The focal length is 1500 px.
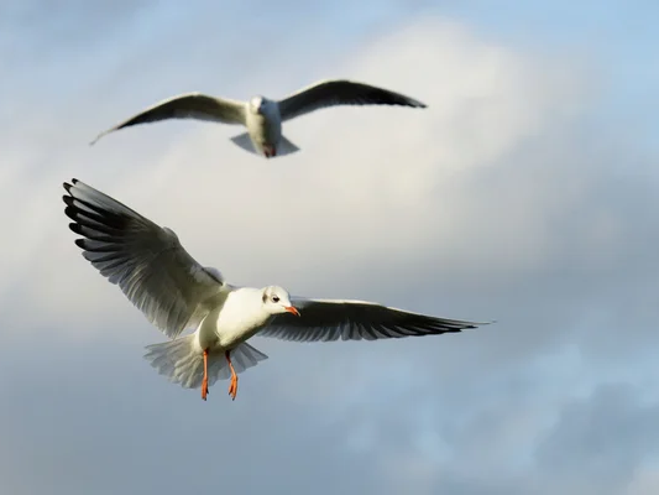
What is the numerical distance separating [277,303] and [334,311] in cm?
153

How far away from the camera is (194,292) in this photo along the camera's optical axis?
13.9m

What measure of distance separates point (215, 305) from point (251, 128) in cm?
648

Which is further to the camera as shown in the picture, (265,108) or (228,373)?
(265,108)

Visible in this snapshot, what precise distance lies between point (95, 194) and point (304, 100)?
836cm

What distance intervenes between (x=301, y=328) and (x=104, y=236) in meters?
2.84

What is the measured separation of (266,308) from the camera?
13.4 meters

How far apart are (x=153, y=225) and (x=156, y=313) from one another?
3.97 feet

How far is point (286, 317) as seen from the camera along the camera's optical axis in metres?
15.1

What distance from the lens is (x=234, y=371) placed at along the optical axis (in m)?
14.4

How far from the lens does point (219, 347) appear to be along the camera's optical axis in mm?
13996

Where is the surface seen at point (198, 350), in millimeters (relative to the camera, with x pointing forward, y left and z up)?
(14193, 1242, -979)

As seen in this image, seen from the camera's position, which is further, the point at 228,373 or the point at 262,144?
the point at 262,144

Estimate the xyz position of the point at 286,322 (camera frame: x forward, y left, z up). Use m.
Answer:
(15.17, 0.44, -0.76)

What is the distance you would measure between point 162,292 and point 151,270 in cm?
35

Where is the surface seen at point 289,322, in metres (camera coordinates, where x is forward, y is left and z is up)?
(15.16, 0.40, -0.76)

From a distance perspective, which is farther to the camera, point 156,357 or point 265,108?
point 265,108

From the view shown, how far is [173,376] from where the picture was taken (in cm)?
1423

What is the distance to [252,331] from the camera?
44.8 feet

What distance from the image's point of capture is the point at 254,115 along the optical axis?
19996mm

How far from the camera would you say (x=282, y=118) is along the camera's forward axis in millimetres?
21008
